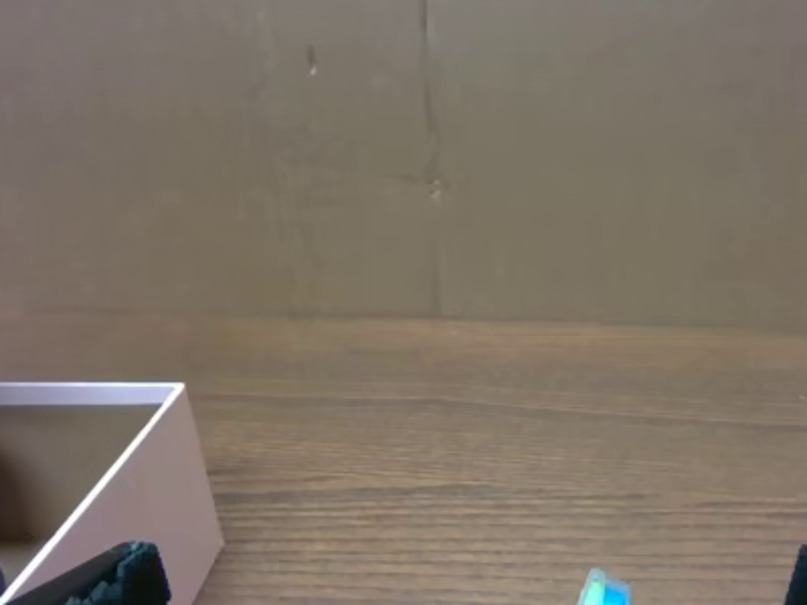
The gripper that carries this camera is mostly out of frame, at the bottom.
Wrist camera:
What's the camera depth reading for the box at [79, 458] (cm)? Digits only.
33.9

Say whether the arm needs to shift left or right to align with the box.
left

